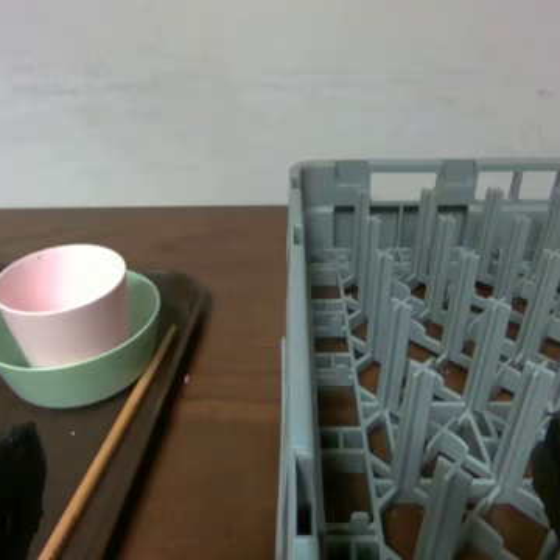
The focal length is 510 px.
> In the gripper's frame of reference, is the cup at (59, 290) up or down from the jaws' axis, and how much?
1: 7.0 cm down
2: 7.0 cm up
1
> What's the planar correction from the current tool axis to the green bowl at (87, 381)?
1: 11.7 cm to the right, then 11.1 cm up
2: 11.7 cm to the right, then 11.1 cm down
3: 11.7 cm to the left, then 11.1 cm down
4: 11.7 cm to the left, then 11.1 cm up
3
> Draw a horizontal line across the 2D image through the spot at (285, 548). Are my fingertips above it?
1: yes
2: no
1
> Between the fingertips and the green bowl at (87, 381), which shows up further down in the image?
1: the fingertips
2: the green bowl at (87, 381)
1
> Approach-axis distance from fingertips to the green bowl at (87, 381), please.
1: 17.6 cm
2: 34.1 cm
1
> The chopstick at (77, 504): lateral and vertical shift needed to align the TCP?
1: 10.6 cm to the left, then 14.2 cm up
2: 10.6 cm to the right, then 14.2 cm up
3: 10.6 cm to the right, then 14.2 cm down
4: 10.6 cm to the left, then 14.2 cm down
4
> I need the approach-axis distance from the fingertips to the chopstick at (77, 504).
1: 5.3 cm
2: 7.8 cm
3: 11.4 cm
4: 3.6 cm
3
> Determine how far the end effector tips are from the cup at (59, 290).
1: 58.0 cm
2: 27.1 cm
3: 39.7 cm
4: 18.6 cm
2
